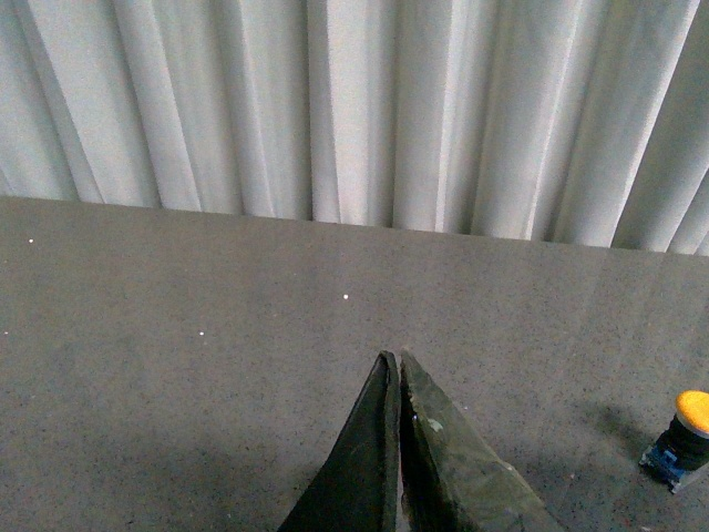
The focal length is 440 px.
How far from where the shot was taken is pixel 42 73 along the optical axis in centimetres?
61.6

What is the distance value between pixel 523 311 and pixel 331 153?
338mm

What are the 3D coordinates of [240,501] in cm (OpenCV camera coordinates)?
(-8.3, 16.7, 32.0)

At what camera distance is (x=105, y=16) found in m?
0.585

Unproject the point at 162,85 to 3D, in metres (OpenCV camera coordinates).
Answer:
(-0.269, -0.261, 0.614)

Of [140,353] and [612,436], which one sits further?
[140,353]

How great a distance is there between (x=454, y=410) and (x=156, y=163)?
717 millimetres

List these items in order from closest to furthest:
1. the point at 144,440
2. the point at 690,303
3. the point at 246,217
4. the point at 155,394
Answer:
the point at 144,440 < the point at 155,394 < the point at 690,303 < the point at 246,217

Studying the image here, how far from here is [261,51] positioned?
587 millimetres

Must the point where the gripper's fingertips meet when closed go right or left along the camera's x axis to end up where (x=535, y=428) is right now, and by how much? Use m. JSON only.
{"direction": "right", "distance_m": 0.146}

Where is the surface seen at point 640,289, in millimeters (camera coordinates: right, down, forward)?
(370, 22, 566)

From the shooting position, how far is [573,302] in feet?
1.774

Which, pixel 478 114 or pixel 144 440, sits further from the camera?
pixel 478 114

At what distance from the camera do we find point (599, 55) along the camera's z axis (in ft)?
1.818

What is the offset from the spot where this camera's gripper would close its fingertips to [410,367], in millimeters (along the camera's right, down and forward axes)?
(3, -2, -10)

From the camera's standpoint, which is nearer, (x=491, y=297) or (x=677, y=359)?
(x=677, y=359)

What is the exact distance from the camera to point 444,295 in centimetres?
55.5

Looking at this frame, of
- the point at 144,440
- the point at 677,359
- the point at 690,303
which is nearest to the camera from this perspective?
the point at 144,440

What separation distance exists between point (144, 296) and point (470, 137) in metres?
0.494

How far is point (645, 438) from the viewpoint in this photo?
0.366 meters

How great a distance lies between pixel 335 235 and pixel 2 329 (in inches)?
17.17

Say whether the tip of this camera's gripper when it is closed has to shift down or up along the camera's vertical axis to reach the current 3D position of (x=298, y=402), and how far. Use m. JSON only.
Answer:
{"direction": "down", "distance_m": 0.097}

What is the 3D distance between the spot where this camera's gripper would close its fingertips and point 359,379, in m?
0.335

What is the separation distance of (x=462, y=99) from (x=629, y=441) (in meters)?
0.460

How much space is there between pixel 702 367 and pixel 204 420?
0.485 metres

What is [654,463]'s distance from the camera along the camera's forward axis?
336 millimetres

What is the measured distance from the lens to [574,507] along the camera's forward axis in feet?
1.031
